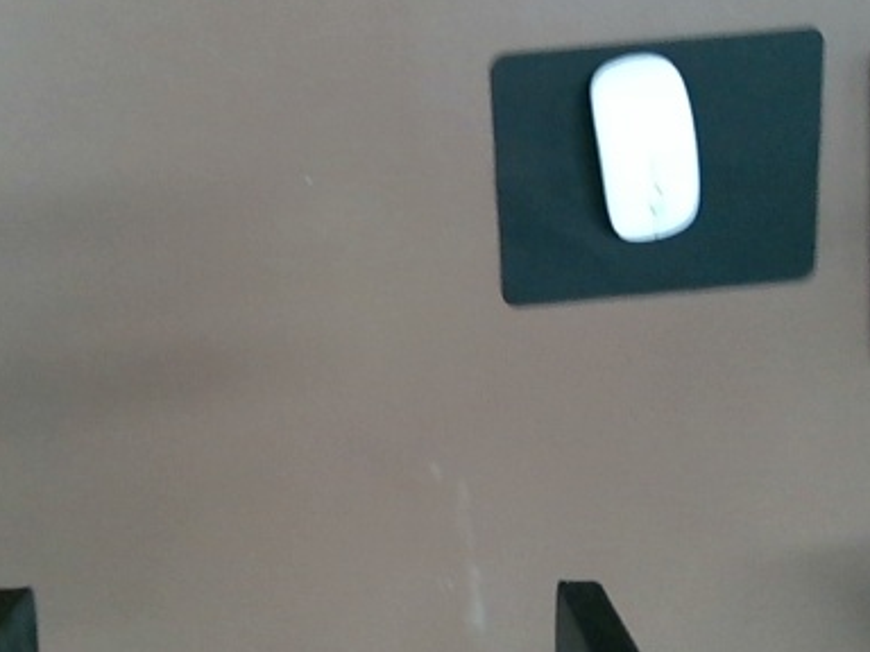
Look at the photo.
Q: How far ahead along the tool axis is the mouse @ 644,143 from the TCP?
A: approx. 384 mm
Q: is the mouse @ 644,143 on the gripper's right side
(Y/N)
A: Y
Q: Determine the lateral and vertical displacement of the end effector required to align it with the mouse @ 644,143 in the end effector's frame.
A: right by 186 mm; up by 105 mm
